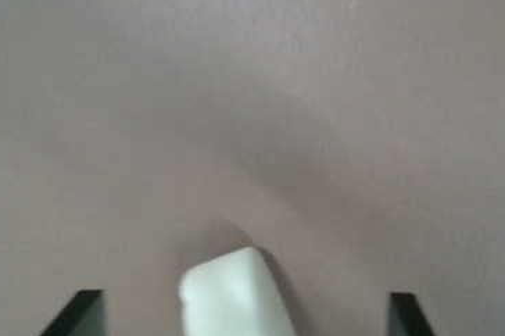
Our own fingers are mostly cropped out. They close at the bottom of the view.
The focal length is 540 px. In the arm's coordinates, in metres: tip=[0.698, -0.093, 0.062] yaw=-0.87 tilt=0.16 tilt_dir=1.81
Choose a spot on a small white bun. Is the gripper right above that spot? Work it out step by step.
Small white bun: pixel (242, 331)
Spot straight below the gripper: (276, 269)
Error right in the picture ≈ -0.011 m
Error up in the picture ≈ -0.017 m
Picture right, in the arm's axes = (cos(yaw), sin(yaw)) = (cos(-0.87), sin(-0.87)) = (0.645, -0.764)
Picture up, in the arm's axes = (-sin(yaw), cos(yaw)) = (0.764, 0.645)
Move = error right × picture right + error up × picture up = -0.011 × (0.645, -0.764) + (-0.017) × (0.764, 0.645) = (-0.020, -0.003) m
Goal = tip + move = (0.698, -0.093) + (-0.020, -0.003) = (0.678, -0.096) m
Length of the move = √((-0.020)² + (-0.003)²) = 0.02022 m
Lined up (within 0.02 m)? 0.02022 ≥ 0.02, so no
